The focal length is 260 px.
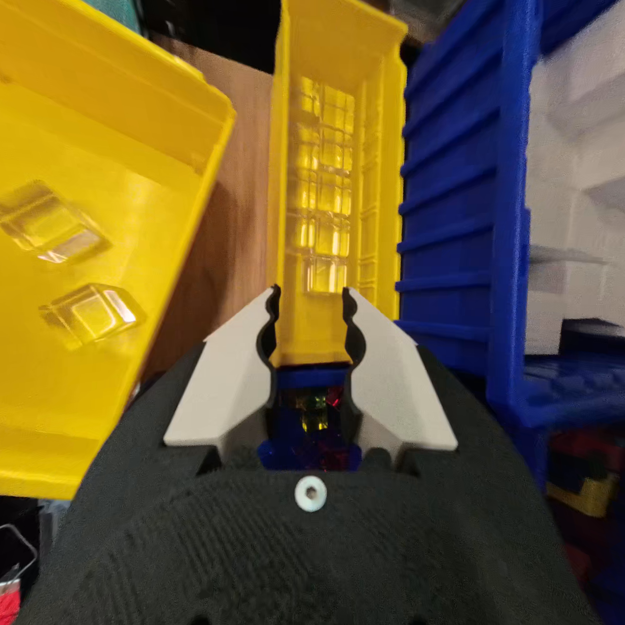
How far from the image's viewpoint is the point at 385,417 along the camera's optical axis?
6.8 centimetres

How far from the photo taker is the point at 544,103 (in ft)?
0.652

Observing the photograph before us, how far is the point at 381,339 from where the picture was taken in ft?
0.313

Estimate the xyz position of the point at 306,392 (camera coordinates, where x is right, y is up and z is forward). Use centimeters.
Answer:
(-0.6, -8.3, 27.2)

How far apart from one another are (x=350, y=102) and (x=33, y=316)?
348mm

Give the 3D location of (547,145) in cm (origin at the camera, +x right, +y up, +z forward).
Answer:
(17.8, 12.6, 19.8)

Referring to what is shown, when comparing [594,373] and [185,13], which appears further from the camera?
[185,13]

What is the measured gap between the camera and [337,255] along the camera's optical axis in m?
0.284

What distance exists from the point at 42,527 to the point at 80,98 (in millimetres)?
455

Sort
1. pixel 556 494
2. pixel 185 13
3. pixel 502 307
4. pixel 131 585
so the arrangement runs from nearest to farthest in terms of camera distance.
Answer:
pixel 131 585
pixel 502 307
pixel 185 13
pixel 556 494

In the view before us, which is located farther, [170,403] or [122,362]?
[122,362]

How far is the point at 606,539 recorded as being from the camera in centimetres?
23.1

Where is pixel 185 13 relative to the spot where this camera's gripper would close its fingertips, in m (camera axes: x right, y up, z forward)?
(-0.109, 0.241, 0.072)

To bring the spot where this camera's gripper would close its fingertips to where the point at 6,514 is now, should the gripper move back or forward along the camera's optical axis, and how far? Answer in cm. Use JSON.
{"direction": "forward", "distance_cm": 15.0}

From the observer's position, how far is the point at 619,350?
0.266 meters

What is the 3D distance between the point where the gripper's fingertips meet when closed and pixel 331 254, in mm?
140

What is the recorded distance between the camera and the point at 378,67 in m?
0.244

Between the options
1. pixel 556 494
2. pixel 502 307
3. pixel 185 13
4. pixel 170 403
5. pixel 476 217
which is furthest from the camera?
pixel 556 494

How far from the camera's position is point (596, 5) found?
170 millimetres

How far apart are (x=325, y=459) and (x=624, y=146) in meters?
0.364

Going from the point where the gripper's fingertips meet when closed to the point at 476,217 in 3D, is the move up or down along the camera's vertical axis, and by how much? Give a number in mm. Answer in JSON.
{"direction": "up", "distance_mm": 40}

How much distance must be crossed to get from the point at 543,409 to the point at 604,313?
18.8 centimetres

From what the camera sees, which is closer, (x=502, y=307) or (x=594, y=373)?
(x=502, y=307)

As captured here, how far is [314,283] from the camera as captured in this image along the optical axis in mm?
289

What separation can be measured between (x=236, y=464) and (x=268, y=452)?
24.9 centimetres

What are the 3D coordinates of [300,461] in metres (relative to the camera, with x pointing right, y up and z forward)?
(-0.013, -0.158, 0.278)
